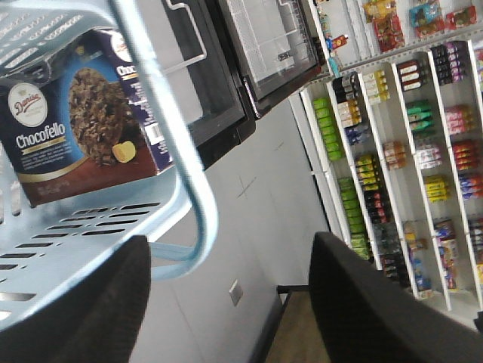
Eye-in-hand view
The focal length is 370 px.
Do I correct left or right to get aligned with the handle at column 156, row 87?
left

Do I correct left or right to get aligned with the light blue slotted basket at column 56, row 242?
left

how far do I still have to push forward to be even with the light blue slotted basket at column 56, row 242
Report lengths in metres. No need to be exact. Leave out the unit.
0.16

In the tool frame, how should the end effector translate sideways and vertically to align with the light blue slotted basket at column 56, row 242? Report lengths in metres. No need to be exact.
left 0.14, down 0.10

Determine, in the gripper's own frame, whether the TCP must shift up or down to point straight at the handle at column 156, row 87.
up

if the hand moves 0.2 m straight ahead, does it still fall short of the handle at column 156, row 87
No.

